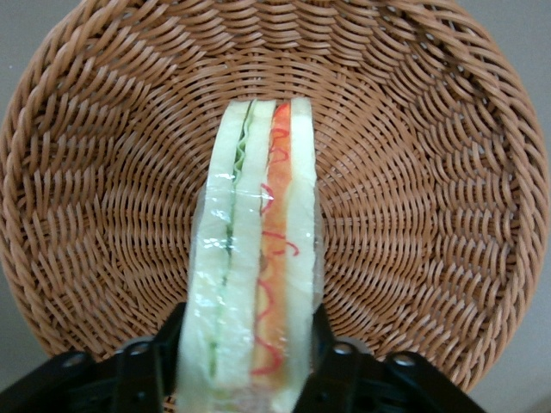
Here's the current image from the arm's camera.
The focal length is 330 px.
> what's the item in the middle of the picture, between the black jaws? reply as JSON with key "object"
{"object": "wrapped sandwich"}
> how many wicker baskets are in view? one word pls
One
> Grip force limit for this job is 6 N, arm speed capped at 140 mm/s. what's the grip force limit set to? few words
6 N
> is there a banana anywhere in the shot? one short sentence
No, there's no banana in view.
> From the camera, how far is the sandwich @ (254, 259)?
5.4 inches.
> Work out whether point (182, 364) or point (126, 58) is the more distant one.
Point (126, 58).
